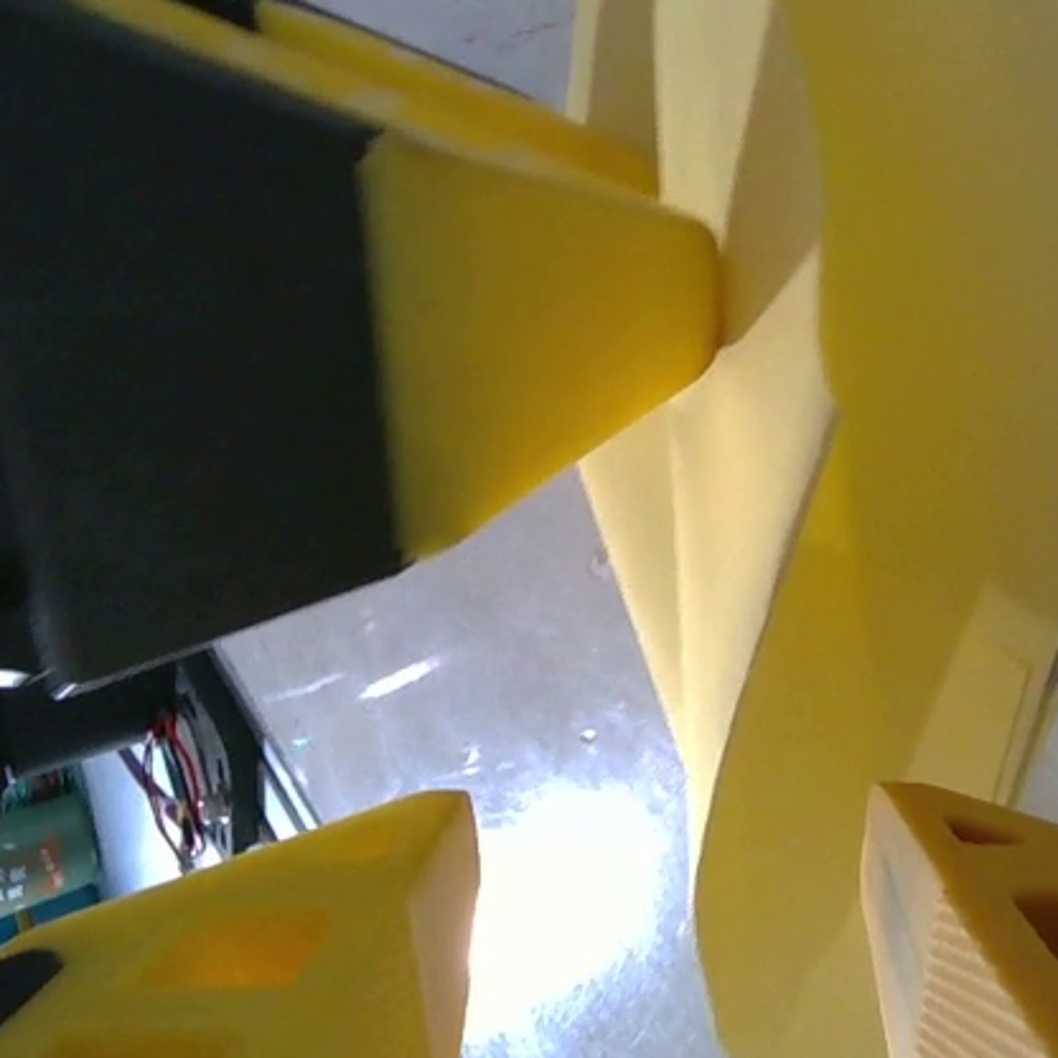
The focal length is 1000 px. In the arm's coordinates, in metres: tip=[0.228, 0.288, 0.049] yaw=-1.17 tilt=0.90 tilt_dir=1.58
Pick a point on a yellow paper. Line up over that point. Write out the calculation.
Yellow paper: pixel (1010, 36)
Going straight down, the gripper lands at: (914, 728)
Gap right in the image ≈ 0.012 m
Gap up in the image ≈ 0.074 m
Image right, in the arm's axes = (cos(yaw), sin(yaw)) = (cos(-1.17), sin(-1.17)) = (0.390, -0.921)
Image up, in the arm's axes = (-sin(yaw), cos(yaw)) = (0.921, 0.390)
Move = gap right × image right + gap up × image up = 0.012 × (0.390, -0.921) + 0.074 × (0.921, 0.390) = (0.073, 0.018) m
Target = tip + move = (0.228, 0.288) + (0.073, 0.018) = (0.301, 0.306) m
Distance to move = √(0.073² + 0.018²) = 0.075 m
Lined up to begin with (within 0.02 m)? 0.075 ≥ 0.02, so no
